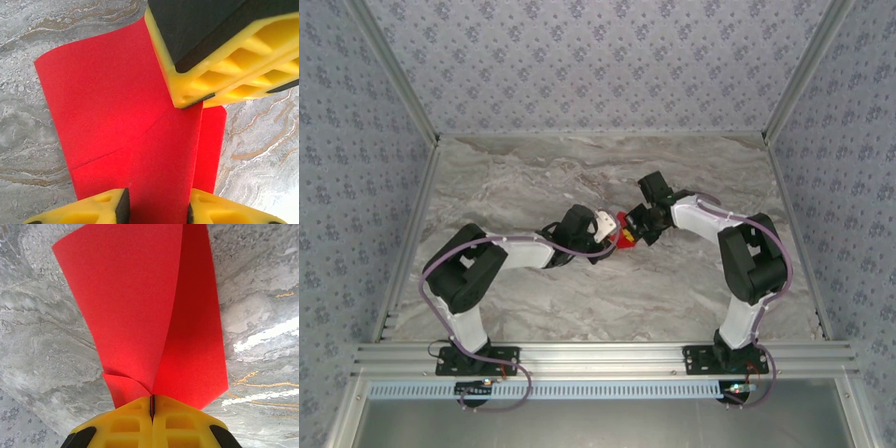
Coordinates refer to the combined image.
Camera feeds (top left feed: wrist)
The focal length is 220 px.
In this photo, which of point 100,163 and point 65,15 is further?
point 65,15

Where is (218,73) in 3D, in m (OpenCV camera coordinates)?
(0.022, -0.012, 0.069)

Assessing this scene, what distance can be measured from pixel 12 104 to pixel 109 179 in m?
0.08

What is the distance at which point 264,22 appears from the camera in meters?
0.04

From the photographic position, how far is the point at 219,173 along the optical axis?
0.13 m

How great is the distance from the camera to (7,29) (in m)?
0.17

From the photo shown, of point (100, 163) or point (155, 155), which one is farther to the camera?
point (100, 163)

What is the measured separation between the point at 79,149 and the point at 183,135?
0.07 meters

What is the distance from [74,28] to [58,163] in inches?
4.09

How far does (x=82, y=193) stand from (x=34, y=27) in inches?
5.21

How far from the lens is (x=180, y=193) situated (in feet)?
0.26

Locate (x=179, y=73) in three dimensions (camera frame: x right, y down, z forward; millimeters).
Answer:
(9, -11, 65)

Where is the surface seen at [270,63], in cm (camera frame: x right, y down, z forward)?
(3.5, -1.4, 6.2)

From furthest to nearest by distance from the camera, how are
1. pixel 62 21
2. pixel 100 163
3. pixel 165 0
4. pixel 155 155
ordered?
pixel 62 21, pixel 100 163, pixel 155 155, pixel 165 0

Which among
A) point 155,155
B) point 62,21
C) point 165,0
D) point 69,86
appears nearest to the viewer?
point 165,0

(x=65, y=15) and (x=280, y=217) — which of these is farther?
(x=65, y=15)

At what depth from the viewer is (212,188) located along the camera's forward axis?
12.1cm

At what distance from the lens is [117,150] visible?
0.406ft

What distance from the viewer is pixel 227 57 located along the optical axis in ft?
0.20

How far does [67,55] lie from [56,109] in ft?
0.13

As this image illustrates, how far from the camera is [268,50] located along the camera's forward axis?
0.181ft

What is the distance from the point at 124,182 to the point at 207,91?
2.63 inches

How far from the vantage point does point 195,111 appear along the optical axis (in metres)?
0.09
